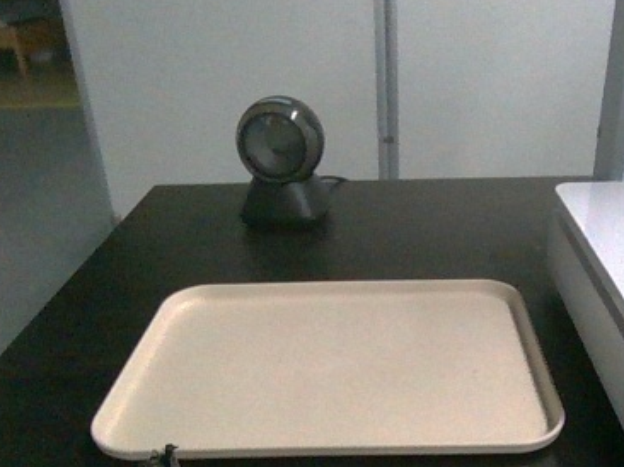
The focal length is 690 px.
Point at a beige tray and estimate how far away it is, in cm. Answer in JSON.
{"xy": [362, 367], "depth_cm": 50.9}
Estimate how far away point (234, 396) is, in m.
0.480
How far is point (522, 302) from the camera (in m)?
0.556
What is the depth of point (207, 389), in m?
0.489
